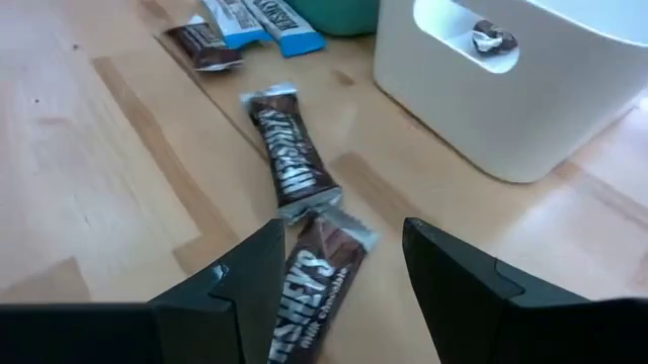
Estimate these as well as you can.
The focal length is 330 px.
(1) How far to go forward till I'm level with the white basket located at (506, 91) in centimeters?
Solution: 5.1 cm
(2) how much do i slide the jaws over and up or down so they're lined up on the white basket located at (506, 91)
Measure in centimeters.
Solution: 6.9 cm right and 4.2 cm up
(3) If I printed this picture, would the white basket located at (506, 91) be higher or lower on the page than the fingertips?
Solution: higher
